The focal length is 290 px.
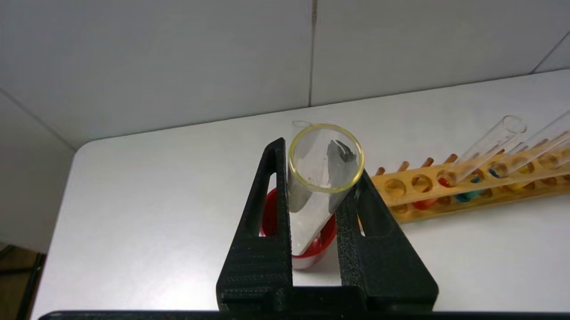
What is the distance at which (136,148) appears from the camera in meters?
0.463

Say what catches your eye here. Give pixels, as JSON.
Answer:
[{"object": "tube", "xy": [323, 178]}]

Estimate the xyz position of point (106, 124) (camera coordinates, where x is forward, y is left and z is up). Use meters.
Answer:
(0.458, 0.282, 0.054)

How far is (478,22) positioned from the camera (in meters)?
0.387

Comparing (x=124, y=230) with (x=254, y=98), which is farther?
(x=254, y=98)

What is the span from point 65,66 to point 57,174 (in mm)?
300

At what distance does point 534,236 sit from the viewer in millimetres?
353

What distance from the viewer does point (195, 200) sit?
0.408 m

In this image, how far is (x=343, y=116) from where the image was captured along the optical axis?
0.468m

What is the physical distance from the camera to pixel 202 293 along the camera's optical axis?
0.346m

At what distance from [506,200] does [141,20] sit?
49.6 centimetres

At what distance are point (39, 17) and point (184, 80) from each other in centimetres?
16.3

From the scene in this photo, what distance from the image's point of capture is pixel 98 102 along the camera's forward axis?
1.366 feet

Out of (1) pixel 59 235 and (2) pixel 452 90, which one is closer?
(1) pixel 59 235

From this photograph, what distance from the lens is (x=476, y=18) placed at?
1.247ft

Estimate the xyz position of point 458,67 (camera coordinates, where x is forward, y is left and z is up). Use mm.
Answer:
(454, -280, 145)

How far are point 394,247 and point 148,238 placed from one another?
0.382 m

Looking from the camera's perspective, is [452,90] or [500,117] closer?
[500,117]
